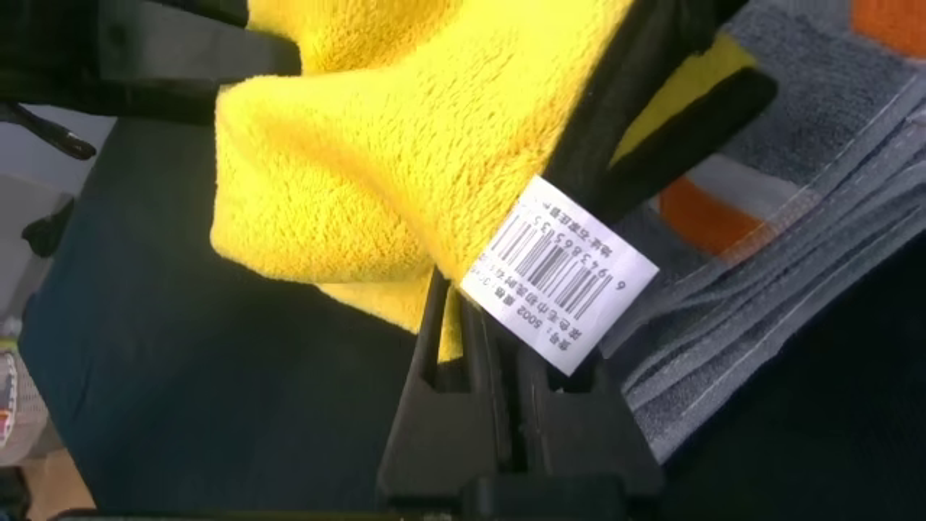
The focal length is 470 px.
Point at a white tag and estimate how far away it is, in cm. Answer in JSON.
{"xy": [557, 277], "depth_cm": 7.8}
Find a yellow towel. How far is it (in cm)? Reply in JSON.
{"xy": [384, 151], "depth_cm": 10.6}
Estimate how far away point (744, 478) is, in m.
0.158
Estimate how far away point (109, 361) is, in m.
0.417
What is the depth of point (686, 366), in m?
0.171
